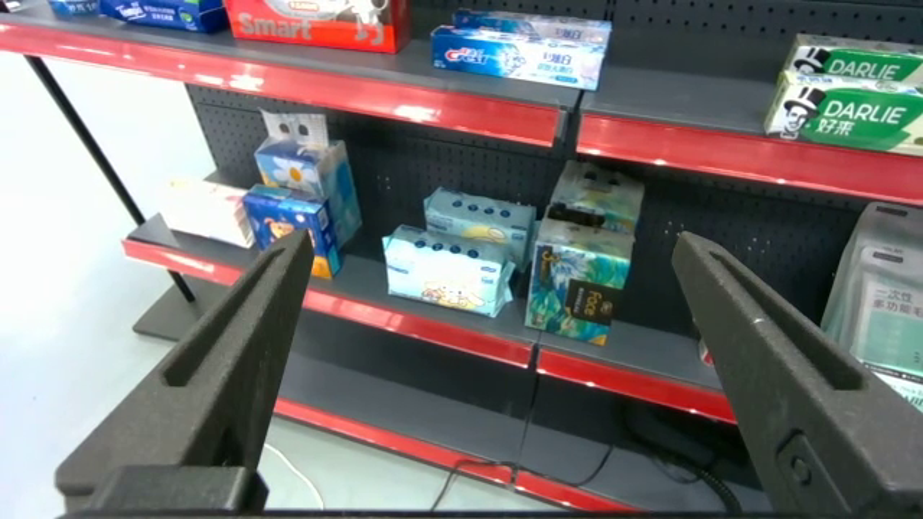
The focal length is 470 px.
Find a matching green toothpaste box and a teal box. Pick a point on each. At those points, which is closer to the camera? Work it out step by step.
Matching green toothpaste box: pixel (854, 113), depth ≈ 41.8 cm
Teal box: pixel (581, 265), depth ≈ 66.5 cm
Comparison: 41.8 < 66.5
Answer: matching green toothpaste box
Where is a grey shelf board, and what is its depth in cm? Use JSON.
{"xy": [655, 352], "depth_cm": 75.6}
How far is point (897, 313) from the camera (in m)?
0.691
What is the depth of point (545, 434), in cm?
103.5
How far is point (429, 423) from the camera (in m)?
1.051
